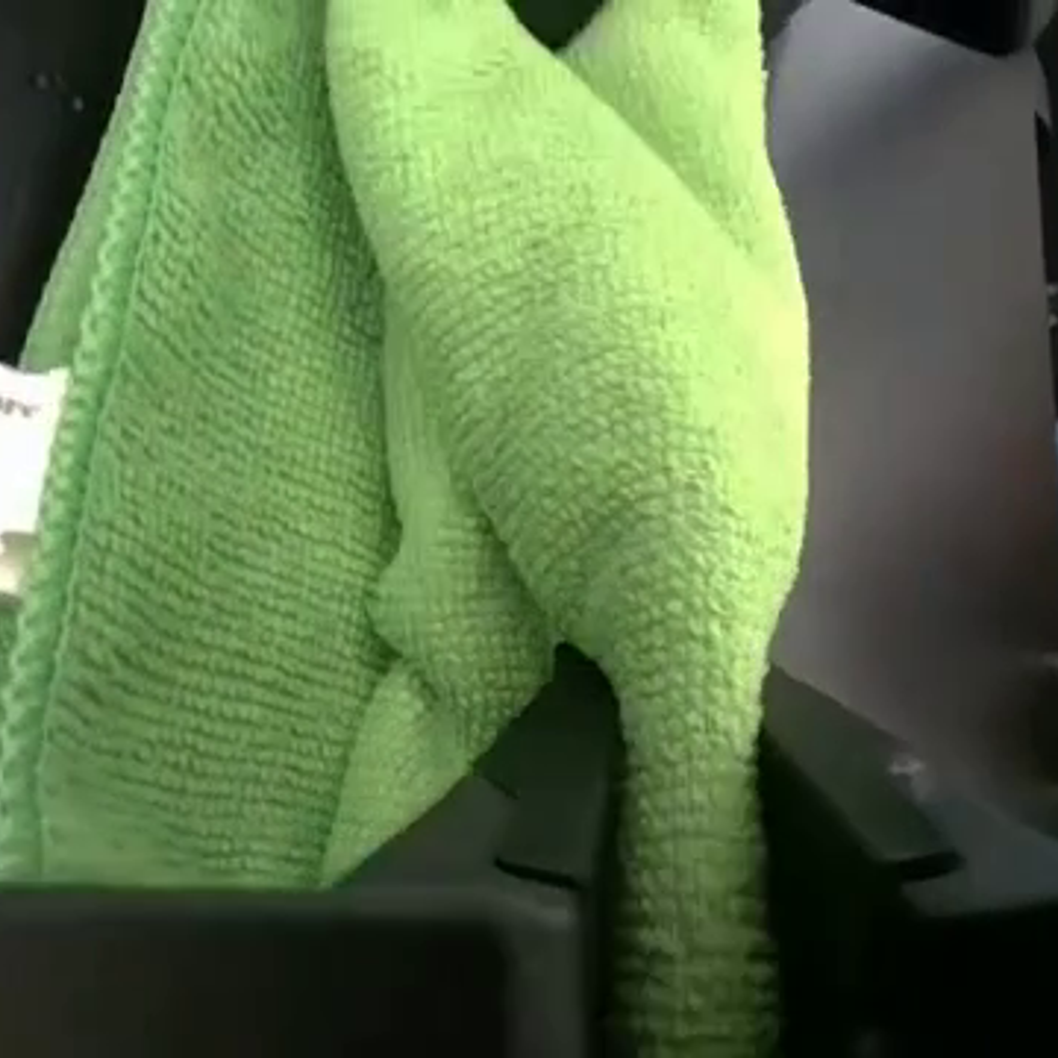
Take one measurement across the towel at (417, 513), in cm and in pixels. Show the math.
Physical size ≈ 7.8 cm
Edge pixels: (40, 492), (803, 535)
Size in pixels = √((803 − 40)² + (535 − 492)²) = 764 px
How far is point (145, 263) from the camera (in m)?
0.106
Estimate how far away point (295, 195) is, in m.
0.119
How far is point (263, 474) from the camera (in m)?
0.111
